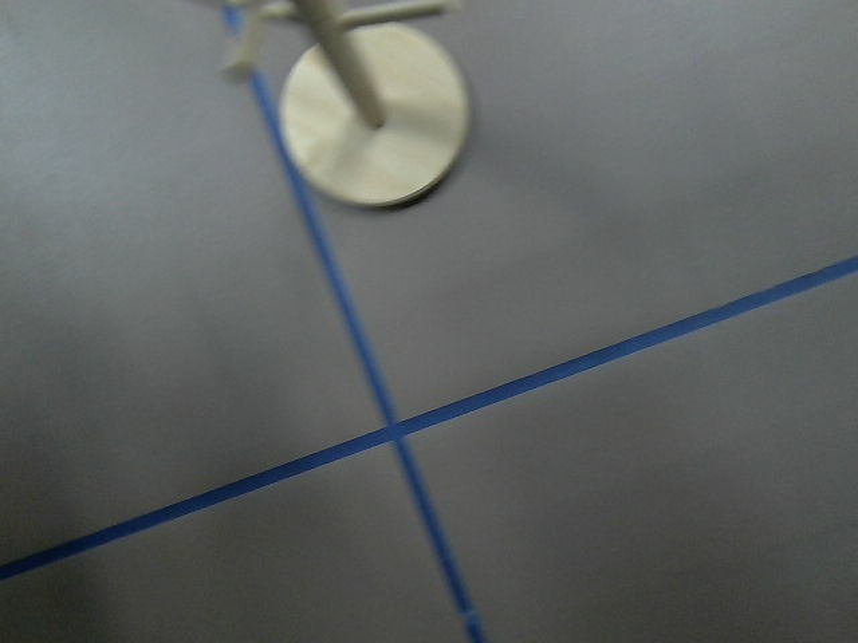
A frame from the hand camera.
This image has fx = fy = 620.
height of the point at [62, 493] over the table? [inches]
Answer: Its height is 0.0 inches.
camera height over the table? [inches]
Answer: It's 16.6 inches up.
